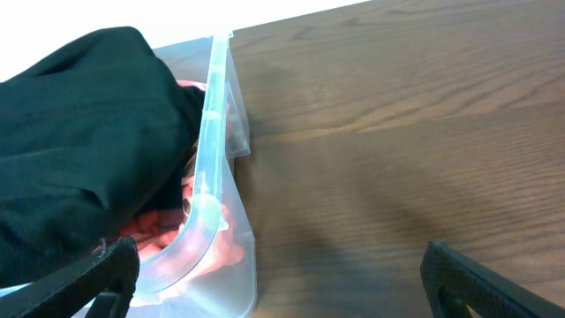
Aligning the TCP with the black garment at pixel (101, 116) requires a shift to the left.
Measured from the camera, the black garment is 18.1 centimeters away.
